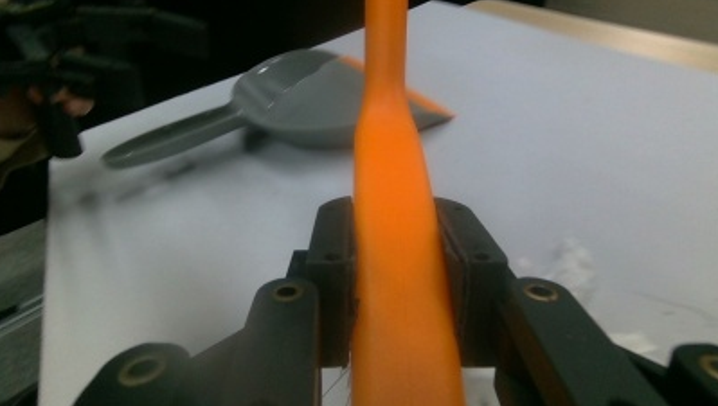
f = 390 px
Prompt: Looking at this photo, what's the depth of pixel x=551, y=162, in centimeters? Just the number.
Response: 26.2

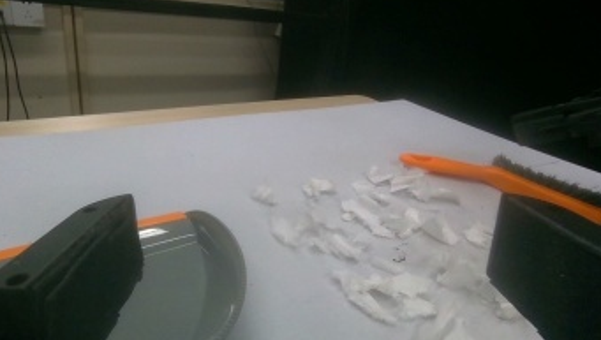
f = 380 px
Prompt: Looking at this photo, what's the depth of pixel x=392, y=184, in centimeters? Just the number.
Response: 40.4

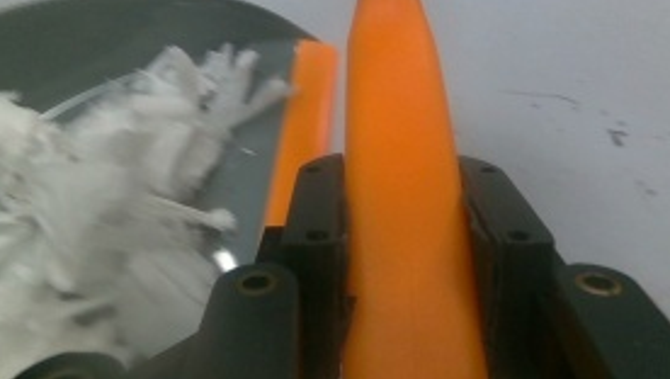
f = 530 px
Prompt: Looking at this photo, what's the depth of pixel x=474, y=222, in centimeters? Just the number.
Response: 8.7

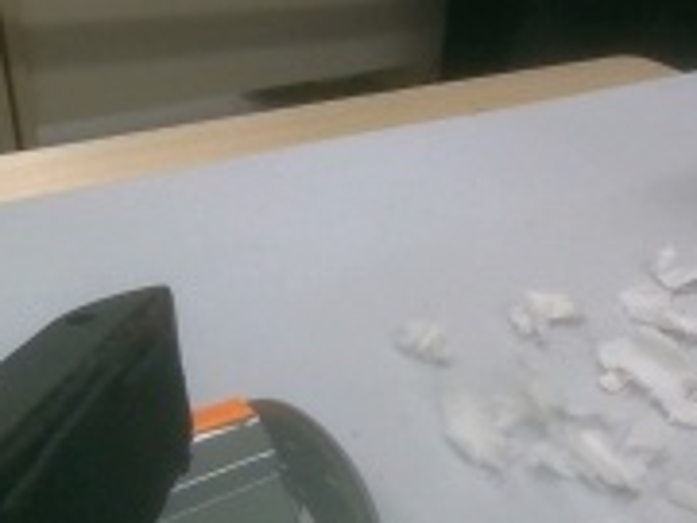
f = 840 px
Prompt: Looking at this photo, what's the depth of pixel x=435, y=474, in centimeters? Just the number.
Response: 27.0

